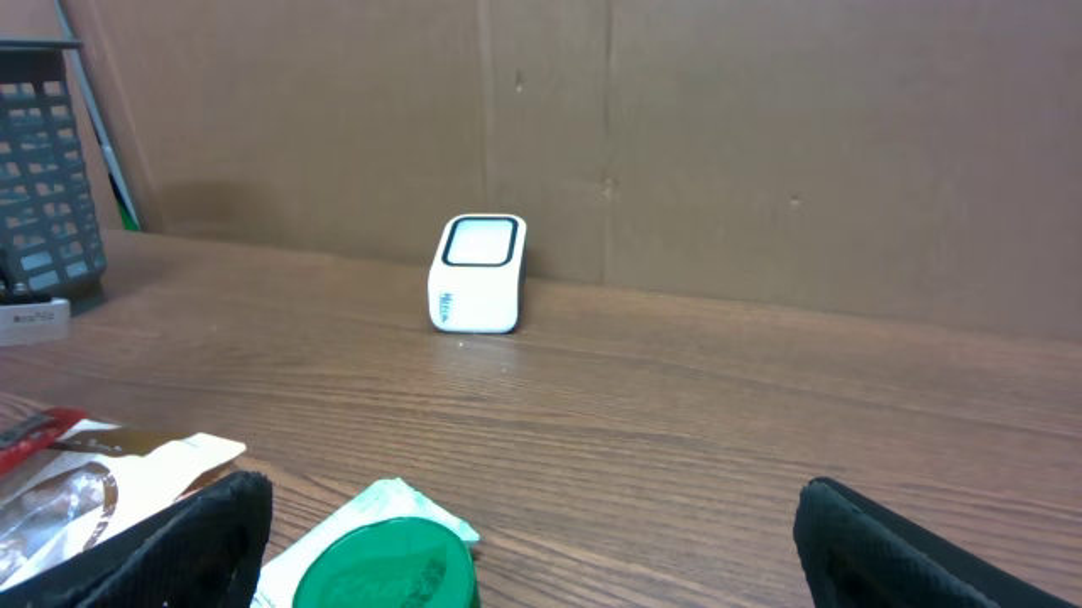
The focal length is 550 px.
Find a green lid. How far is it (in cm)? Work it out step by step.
Location: (396, 564)
Edge pixels: (315, 562), (470, 562)
Apparent size = 470 - 315 = 155 px
Real size ≈ 6.0 cm
Distance from the camera = focal length × real size / apparent size = 550 × 6.0 / 155 = 21.3 cm
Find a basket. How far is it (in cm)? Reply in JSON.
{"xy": [51, 238], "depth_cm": 56.7}
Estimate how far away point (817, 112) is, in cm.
50.6
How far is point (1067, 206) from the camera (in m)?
0.468
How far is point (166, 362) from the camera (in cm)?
51.2
